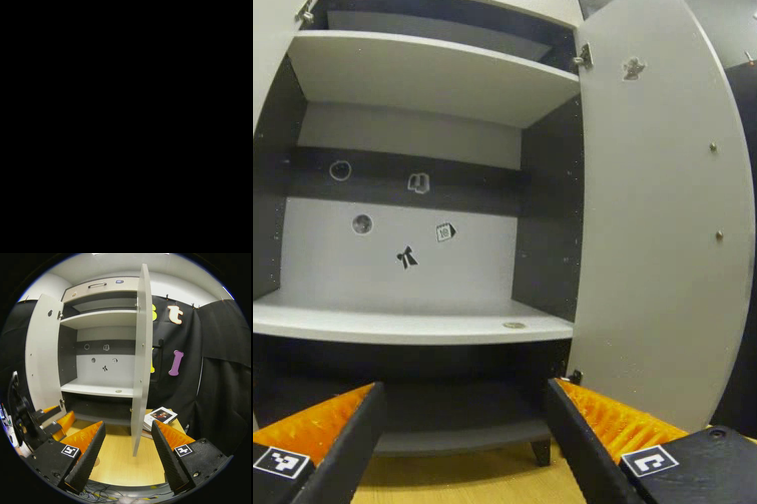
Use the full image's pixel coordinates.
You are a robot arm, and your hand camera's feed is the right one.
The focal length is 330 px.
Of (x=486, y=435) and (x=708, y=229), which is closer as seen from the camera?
(x=708, y=229)

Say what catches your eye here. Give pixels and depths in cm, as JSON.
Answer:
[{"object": "cabinet", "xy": [427, 76], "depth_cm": 44.5}, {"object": "wooden bench", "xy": [449, 492], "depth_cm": 37.1}]

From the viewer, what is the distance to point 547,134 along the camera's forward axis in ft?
1.90

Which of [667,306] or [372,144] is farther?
[372,144]

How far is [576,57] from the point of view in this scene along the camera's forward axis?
0.45 m

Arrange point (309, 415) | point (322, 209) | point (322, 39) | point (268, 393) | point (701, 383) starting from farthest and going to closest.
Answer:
point (322, 209) → point (268, 393) → point (322, 39) → point (701, 383) → point (309, 415)

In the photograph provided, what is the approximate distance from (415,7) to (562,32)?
27.1 cm

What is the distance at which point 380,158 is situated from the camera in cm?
56.0

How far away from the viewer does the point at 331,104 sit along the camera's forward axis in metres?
0.51

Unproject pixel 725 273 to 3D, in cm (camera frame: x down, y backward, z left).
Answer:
(2.2, -24.2, -20.0)

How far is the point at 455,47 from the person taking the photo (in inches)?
14.43

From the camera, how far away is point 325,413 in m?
0.10

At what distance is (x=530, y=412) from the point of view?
19.65 inches

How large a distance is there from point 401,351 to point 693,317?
52.4 centimetres

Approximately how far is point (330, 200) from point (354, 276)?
0.17 m

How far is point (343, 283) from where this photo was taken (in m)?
0.55

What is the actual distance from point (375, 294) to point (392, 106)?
1.378 ft

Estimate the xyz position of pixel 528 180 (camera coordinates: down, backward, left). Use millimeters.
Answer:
(-163, -646, -48)
